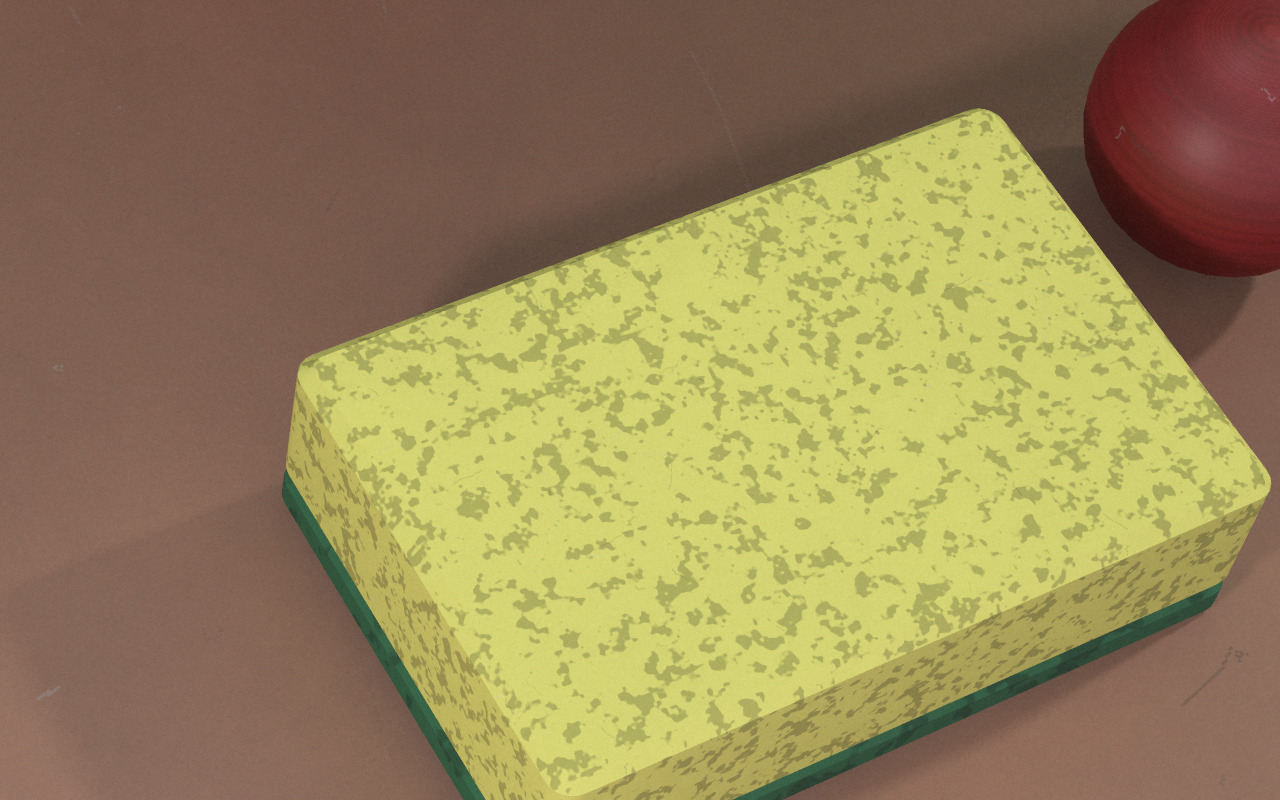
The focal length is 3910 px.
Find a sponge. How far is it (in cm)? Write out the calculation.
Location: (768, 482)
Endpoints: (369, 643), (1171, 344)
Apparent span = √((1171 - 369)² + (643 - 344)²) = 856 px
Physical span ≈ 11.5 cm
Depth = focal length · physical span / apparent span = 3910 · 11.5 / 856 = 52.5 cm
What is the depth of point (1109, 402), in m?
0.519
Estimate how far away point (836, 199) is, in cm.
53.2
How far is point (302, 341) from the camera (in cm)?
54.3
